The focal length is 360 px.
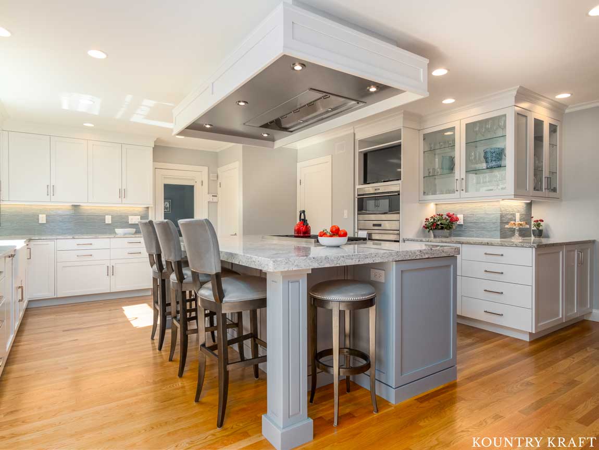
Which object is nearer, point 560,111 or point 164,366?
point 164,366

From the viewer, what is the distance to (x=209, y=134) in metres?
3.34

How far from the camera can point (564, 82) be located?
10.9ft

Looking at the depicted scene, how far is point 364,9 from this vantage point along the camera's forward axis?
85.4 inches

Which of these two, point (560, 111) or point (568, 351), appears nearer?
point (568, 351)

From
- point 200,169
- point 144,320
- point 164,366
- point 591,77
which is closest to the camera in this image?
point 164,366

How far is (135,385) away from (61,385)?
1.62 ft

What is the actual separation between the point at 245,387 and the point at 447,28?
2.74m

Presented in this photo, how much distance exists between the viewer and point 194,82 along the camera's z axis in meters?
3.34

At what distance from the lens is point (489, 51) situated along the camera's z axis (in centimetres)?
273

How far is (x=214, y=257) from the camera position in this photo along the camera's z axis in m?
1.87

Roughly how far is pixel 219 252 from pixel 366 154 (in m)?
3.33

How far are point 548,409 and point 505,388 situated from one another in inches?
10.9

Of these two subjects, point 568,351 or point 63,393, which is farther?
point 568,351

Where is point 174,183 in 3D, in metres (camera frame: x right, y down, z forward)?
(-2.13, -0.71, 6.06)

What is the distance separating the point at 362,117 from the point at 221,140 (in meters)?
1.47

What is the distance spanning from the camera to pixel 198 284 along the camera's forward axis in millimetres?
2119

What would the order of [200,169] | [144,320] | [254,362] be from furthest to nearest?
1. [200,169]
2. [144,320]
3. [254,362]

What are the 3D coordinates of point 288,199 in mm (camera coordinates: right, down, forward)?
(-181, -432, 6035)

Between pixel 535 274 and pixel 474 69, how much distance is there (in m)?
1.87

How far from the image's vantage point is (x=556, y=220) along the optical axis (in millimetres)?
4148

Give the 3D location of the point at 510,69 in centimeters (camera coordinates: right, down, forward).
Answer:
(180, -133, 305)

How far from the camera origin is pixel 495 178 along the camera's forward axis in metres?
3.75
